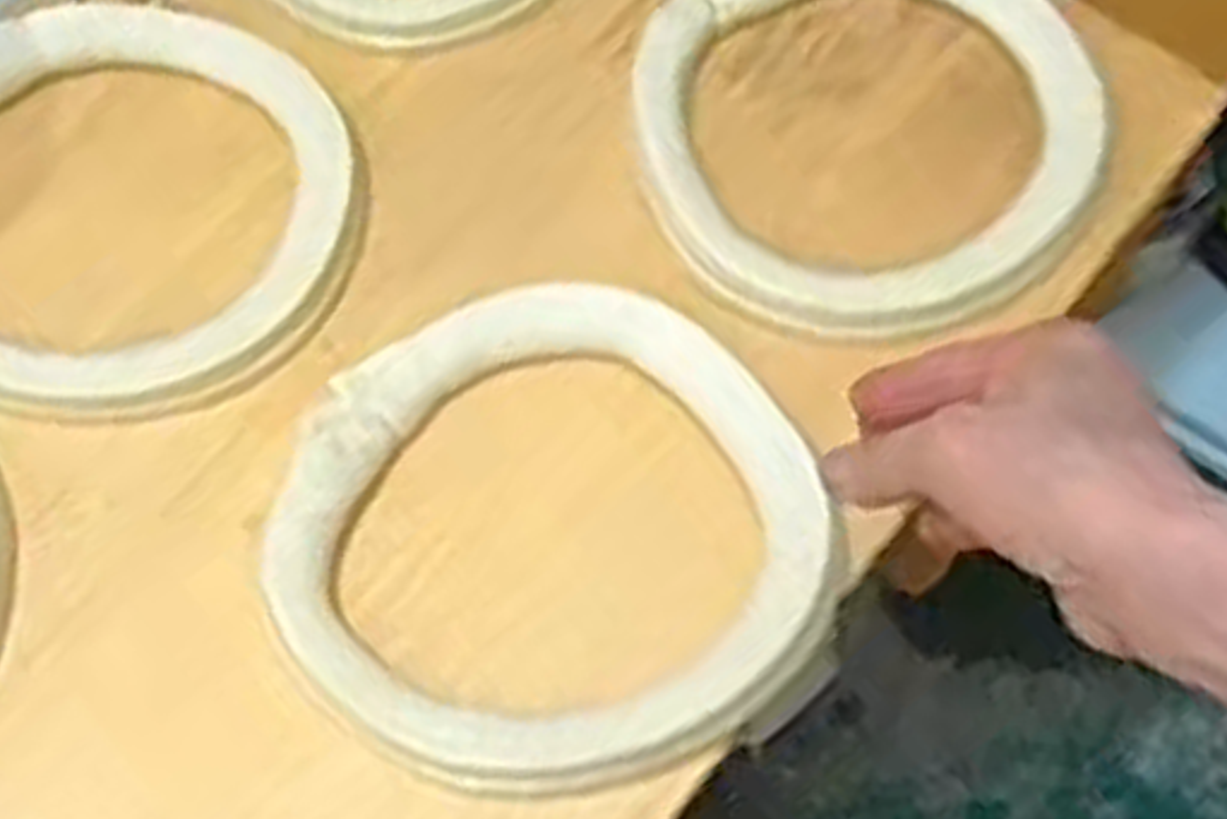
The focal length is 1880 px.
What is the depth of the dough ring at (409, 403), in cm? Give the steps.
Endpoints: (261, 550), (845, 550)
Physical size: about 20.0 cm
Size in pixels = 845 - 261 = 584 px
Depth = focal length * physical size / size in pixels = 1880 * 20.0 / 584 = 64.4 cm
